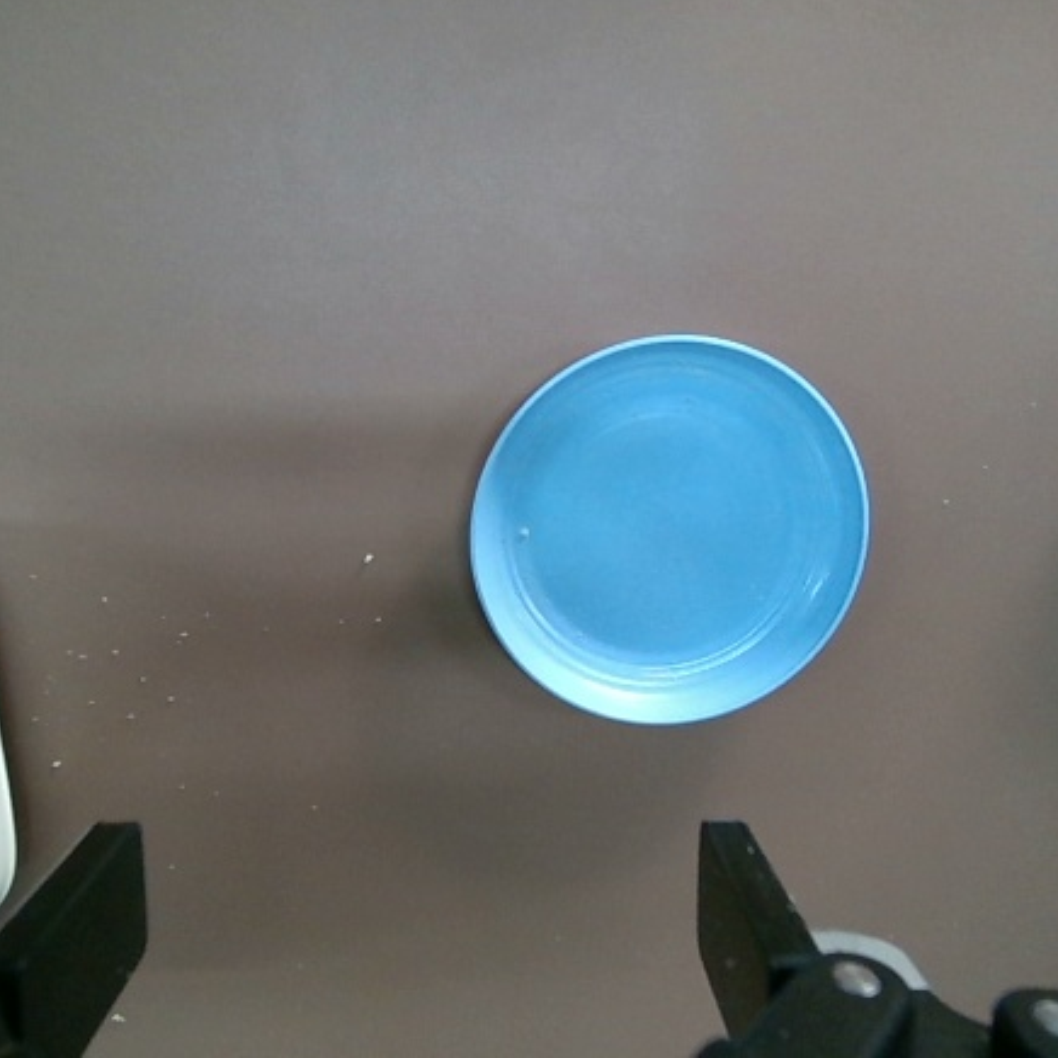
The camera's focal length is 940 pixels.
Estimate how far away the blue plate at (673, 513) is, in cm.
46.8
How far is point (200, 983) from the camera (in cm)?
52.6
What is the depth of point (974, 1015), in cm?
56.6
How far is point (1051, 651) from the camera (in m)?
0.517
